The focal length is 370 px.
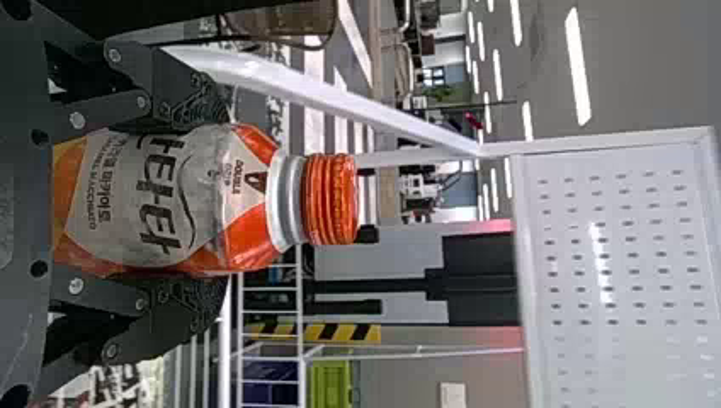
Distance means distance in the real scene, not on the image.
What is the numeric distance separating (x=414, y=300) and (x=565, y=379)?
1.725 meters

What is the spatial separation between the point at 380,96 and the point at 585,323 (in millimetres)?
6999

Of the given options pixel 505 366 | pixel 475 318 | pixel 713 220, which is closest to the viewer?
pixel 713 220

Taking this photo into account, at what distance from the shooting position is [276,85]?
224 millimetres

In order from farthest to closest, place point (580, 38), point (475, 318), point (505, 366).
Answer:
1. point (580, 38)
2. point (505, 366)
3. point (475, 318)

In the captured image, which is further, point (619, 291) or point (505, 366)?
point (505, 366)

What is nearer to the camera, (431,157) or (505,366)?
(431,157)

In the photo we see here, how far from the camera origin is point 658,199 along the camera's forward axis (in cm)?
36.2

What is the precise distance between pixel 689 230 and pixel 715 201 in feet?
0.120

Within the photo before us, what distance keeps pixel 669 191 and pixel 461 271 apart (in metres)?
0.995

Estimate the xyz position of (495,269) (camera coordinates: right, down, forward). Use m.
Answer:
(0.476, 0.237, 1.297)

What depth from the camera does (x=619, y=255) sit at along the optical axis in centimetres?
36.3

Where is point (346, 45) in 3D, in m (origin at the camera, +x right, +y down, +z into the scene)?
(-0.207, -2.232, 5.201)

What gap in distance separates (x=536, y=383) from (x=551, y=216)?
0.553 ft

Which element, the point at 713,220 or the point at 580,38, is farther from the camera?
the point at 580,38

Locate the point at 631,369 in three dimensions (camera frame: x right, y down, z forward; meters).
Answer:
(0.260, 0.161, 0.349)

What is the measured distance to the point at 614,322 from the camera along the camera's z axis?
35.9 cm

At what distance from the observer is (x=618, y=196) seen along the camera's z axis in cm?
37.0

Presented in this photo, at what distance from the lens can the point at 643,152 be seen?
0.371m

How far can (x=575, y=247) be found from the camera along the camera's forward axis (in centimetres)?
37.2

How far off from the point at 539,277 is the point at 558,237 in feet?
0.152

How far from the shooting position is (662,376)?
344 millimetres

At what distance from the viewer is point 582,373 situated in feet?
1.173
